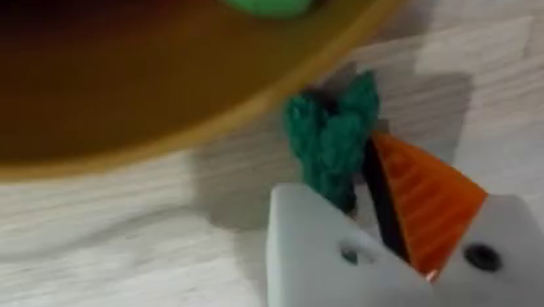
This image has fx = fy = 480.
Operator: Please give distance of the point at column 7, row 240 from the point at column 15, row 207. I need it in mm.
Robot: Approximately 16 millimetres.
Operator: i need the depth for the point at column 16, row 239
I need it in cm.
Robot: I'd estimate 18.8 centimetres.
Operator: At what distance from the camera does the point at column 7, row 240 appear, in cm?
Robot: Roughly 18.7 centimetres.
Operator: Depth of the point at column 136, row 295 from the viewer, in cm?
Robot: Around 20.9 centimetres.
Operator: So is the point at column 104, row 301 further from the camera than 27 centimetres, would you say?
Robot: Nope.
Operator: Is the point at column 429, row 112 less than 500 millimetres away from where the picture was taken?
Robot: Yep.
